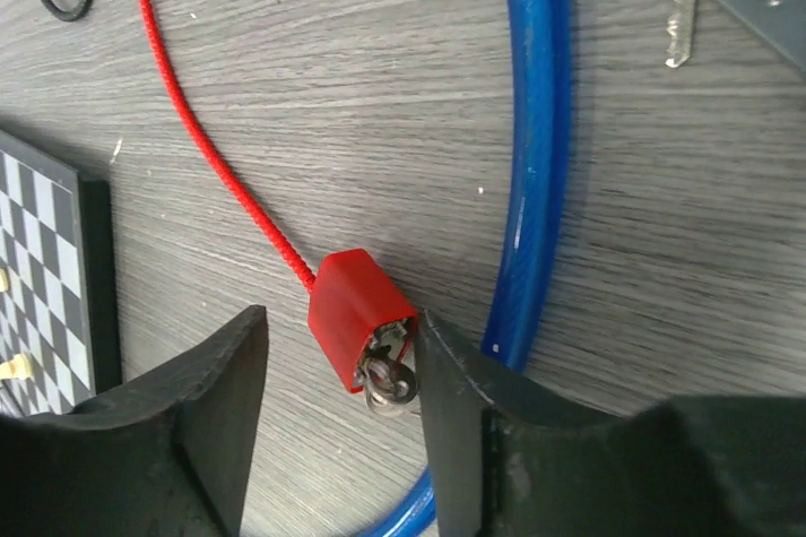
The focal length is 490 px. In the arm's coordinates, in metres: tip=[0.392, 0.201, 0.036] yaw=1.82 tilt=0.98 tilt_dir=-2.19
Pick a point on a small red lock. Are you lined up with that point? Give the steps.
Small red lock: at (356, 312)
Spot straight below the gripper: (339, 322)
Offset right in the picture ≈ 0.011 m
Offset up in the picture ≈ 0.007 m
Picture right, in the arm's axes = (cos(yaw), sin(yaw)) = (cos(1.82), sin(1.82)) = (-0.247, 0.969)
Picture up, in the arm's axes = (-sin(yaw), cos(yaw)) = (-0.969, -0.247)
Move = offset right · picture right + offset up · picture up = 0.011 · (-0.247, 0.969) + 0.007 · (-0.969, -0.247) = (-0.009, 0.009) m
Goal = tip + move = (0.392, 0.201) + (-0.009, 0.009) = (0.383, 0.210) m
Distance to move = √((-0.009)² + 0.009²) = 0.013 m
Lined up (within 0.02 m)? 0.013 < 0.02, so yes
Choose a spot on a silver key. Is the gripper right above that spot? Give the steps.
Silver key: at (391, 382)
Spot straight below the gripper: (339, 322)
Offset right in the picture ≈ 0.021 m
Offset up in the picture ≈ -0.012 m
Picture right, in the arm's axes = (cos(yaw), sin(yaw)) = (cos(1.82), sin(1.82)) = (-0.247, 0.969)
Picture up, in the arm's axes = (-sin(yaw), cos(yaw)) = (-0.969, -0.247)
Move = offset right · picture right + offset up · picture up = 0.021 · (-0.247, 0.969) + (-0.012) · (-0.969, -0.247) = (0.006, 0.023) m
Goal = tip + move = (0.392, 0.201) + (0.006, 0.023) = (0.398, 0.224) m
Distance to move = √(0.006² + 0.023²) = 0.024 m
Lined up (within 0.02 m)? 0.024 ≥ 0.02, so no
